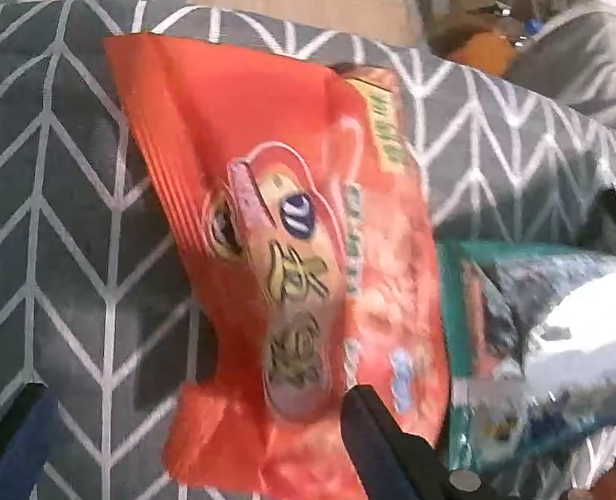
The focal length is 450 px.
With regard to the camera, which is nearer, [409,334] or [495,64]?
[409,334]

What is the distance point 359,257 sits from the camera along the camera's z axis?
12.0 centimetres

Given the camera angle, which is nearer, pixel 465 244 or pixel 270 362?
pixel 270 362

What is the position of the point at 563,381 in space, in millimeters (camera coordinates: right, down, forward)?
(95, 44, 137)

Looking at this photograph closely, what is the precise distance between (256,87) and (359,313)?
66 millimetres

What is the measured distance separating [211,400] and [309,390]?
0.025 metres

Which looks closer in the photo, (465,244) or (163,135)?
(163,135)

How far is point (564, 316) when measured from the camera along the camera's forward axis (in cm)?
14.0

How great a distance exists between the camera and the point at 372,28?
0.972 meters

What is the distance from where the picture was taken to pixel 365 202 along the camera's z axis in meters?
0.124

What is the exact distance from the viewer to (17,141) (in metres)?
0.116

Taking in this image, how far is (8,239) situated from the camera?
11.5cm

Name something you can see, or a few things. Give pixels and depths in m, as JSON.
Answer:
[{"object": "red snack bag", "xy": [272, 254], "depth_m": 0.108}]

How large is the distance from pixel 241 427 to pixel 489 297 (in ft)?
0.312

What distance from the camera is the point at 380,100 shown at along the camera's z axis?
138mm

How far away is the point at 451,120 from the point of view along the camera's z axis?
0.167 metres

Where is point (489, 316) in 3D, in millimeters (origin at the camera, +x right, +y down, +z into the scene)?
(65, 22, 147)

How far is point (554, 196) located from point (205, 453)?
183 mm
